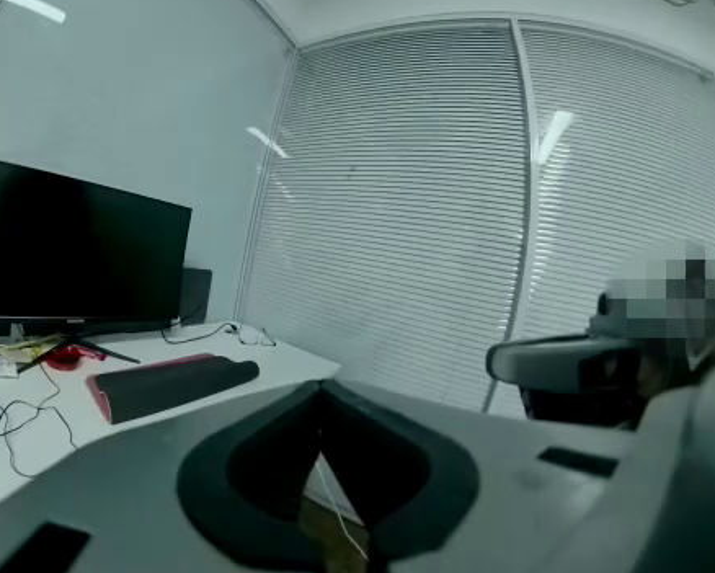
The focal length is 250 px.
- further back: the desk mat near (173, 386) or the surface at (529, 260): surface at (529, 260)
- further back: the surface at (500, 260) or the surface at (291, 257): surface at (291, 257)
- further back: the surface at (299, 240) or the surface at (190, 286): surface at (299, 240)
